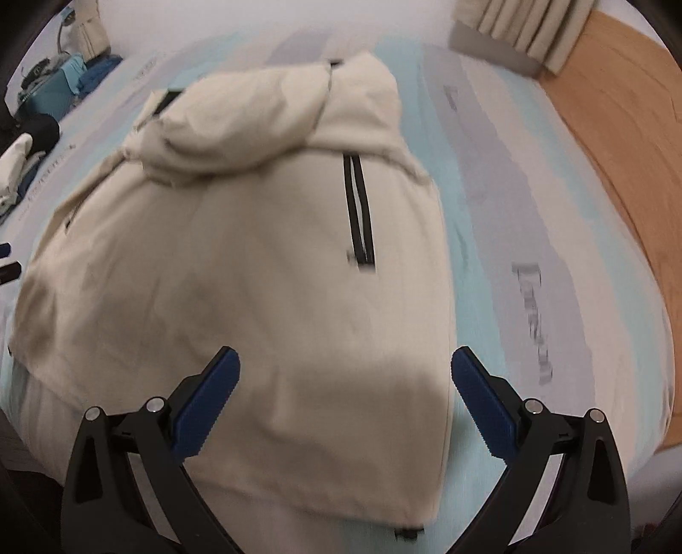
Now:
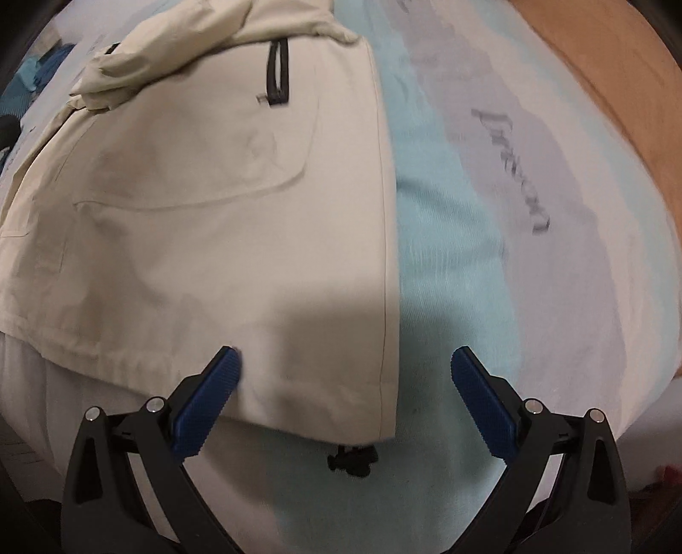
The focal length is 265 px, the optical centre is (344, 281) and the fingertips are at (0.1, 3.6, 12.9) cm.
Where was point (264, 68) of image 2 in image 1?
[345, 203]
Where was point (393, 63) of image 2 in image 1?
[452, 205]
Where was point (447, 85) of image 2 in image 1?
[494, 231]
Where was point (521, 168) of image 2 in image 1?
[541, 327]
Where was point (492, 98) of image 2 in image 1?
[529, 244]
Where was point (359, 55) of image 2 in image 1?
[430, 202]
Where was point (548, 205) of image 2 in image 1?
[554, 356]
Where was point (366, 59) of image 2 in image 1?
[437, 210]
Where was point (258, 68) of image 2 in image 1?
[340, 204]
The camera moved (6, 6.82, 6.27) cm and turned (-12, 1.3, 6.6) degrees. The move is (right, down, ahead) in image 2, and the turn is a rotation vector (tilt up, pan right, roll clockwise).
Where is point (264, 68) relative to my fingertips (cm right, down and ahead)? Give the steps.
Same point in image 1: (345, 203)
Lens distortion: too large to triangulate
Depth by eye ~ 14.6 cm
Right of the camera ~ -6.1 cm
Down from the camera ~ -16.3 cm
Offset = (right, down, depth) - fingertips = (-6.1, -16.3, 14.6) - (0.1, 3.6, 12.9) = (-6.2, -19.9, 1.7) cm
Would the fingertips close on that exact spot? no
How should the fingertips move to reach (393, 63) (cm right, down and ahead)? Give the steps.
Same point in image 1: (452, 205)
Lens distortion: too large to triangulate
Depth by eye ~ 16.8 cm
Right of the camera ~ 4.2 cm
Down from the camera ~ -18.8 cm
Offset = (right, down, depth) - fingertips = (4.2, -18.8, 16.8) - (0.1, 3.6, 12.9) = (4.1, -22.4, 3.9) cm
Would the fingertips close on that exact spot? no
